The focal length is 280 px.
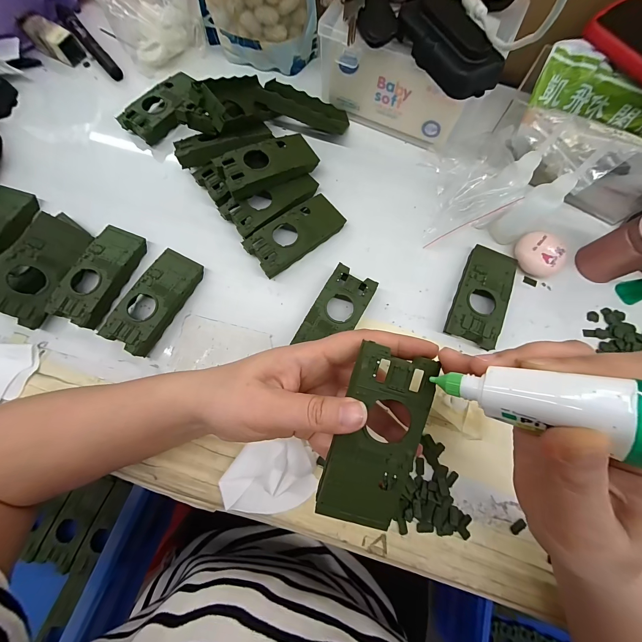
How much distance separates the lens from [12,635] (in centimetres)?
16.0

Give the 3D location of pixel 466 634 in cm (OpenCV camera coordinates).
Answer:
(35.5, 76.7, 69.1)

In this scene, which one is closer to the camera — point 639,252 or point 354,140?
point 639,252

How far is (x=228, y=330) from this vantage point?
28.5 centimetres

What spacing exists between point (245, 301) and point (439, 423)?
0.733 feet

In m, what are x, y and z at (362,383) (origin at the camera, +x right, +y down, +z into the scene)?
(0.023, 0.035, 0.158)

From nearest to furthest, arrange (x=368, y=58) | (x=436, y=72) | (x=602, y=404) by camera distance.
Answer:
(x=602, y=404) < (x=436, y=72) < (x=368, y=58)

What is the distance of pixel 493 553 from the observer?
238 millimetres

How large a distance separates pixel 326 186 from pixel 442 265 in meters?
0.156

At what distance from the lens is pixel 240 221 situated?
0.966ft

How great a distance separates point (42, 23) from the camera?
0.344 metres

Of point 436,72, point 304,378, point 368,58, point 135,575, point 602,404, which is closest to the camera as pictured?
point 602,404

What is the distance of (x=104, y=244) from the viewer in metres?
0.290

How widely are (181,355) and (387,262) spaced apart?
0.763ft

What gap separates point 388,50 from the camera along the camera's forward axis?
26.9 centimetres

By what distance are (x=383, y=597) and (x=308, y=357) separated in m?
0.355

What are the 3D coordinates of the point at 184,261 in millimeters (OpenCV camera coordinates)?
(-139, -61, 289)

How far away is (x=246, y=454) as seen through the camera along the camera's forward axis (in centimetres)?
24.3

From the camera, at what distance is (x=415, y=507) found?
24.3 centimetres

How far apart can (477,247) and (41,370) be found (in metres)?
0.454

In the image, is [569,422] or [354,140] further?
[354,140]

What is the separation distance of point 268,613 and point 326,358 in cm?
19.3

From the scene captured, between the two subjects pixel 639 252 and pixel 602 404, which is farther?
pixel 639 252
